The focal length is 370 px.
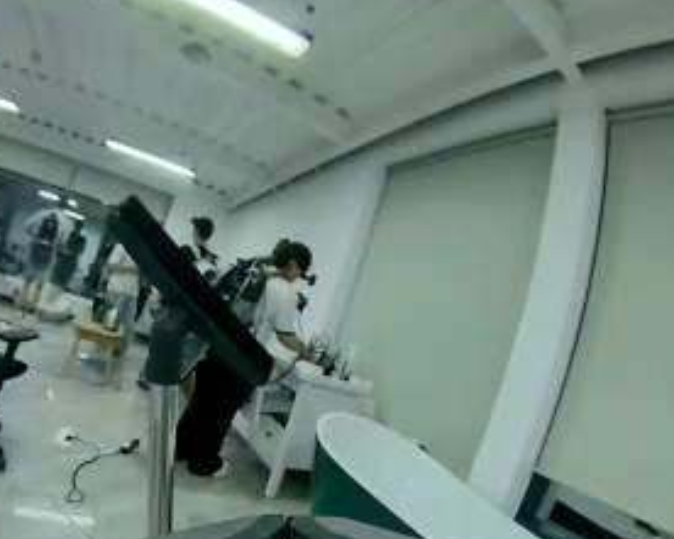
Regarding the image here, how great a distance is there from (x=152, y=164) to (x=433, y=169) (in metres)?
3.799

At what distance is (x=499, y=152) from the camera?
7.857 feet

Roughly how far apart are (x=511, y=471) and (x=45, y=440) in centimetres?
230.9

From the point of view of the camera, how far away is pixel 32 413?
164.6 centimetres

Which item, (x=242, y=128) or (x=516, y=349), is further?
(x=242, y=128)

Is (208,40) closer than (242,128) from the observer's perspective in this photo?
Yes

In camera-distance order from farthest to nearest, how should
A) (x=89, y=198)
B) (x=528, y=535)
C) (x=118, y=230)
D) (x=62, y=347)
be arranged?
1. (x=89, y=198)
2. (x=62, y=347)
3. (x=528, y=535)
4. (x=118, y=230)

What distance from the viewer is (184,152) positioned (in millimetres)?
4555

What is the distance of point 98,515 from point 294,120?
11.880 ft

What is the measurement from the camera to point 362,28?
225.3 cm

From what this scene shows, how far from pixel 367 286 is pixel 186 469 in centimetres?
188.4

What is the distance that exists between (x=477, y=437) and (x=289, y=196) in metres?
3.458

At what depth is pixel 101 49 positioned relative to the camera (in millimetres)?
2898

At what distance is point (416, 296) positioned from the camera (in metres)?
2.511

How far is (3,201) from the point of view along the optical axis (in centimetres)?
392.3

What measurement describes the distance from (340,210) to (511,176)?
1.543 metres

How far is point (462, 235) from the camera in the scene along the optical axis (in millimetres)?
2393

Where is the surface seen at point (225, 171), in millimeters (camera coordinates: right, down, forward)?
(-1477, -1364, 4884)

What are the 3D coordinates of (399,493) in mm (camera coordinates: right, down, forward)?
(301, 973, 1436)

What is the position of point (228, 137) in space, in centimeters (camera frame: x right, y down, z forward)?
(-129.5, -165.9, 439.1)

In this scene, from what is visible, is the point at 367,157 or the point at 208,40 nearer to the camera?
the point at 208,40

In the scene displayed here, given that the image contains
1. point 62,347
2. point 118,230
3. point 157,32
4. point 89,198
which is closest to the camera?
point 118,230

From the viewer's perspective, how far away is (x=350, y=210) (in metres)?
3.241
